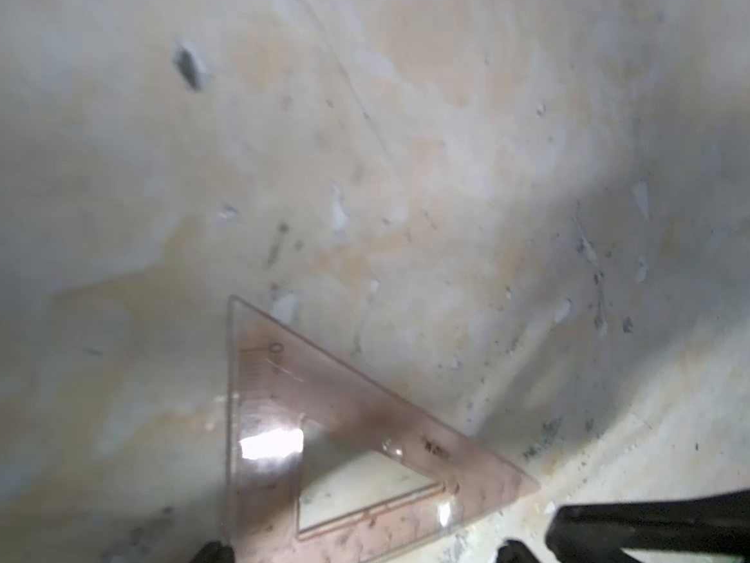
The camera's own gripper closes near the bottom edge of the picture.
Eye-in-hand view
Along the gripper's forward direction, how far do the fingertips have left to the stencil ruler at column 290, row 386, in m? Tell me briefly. Close to 0.022 m.
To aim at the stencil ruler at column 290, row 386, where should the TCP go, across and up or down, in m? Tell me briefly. About 0.019 m to the left and 0.029 m up.
